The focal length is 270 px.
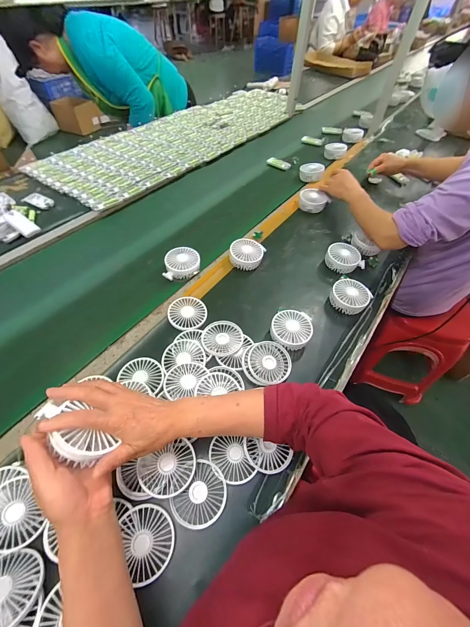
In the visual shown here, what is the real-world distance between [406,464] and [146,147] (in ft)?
4.207

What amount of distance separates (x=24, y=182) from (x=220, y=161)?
2.267 ft

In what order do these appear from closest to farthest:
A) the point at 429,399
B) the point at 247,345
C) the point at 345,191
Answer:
the point at 247,345 → the point at 345,191 → the point at 429,399

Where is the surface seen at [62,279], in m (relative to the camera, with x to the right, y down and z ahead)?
(-0.427, -0.083, 0.656)

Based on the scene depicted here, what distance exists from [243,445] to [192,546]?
0.156 meters

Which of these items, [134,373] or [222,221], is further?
[222,221]

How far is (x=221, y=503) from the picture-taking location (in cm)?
41.1

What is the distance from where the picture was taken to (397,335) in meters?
0.995

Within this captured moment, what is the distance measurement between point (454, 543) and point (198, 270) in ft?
2.080

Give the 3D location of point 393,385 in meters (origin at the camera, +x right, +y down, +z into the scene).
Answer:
(0.675, 0.305, 1.131)

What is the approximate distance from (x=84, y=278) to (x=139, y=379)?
1.090 feet

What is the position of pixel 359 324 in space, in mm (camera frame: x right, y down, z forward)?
(295, 27, 628)

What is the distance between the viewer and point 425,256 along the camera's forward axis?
0.784m

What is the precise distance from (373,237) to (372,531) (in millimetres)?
697

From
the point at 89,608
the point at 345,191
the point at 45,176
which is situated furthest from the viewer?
the point at 45,176

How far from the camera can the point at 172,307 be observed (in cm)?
61.6

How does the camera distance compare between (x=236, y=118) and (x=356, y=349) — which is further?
(x=236, y=118)

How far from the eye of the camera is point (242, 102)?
1432 mm

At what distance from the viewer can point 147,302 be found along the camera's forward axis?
2.219 ft

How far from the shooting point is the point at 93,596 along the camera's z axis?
27.5 centimetres

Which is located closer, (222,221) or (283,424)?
(283,424)

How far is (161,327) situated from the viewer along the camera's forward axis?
59.0 centimetres

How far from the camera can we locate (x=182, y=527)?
0.406m
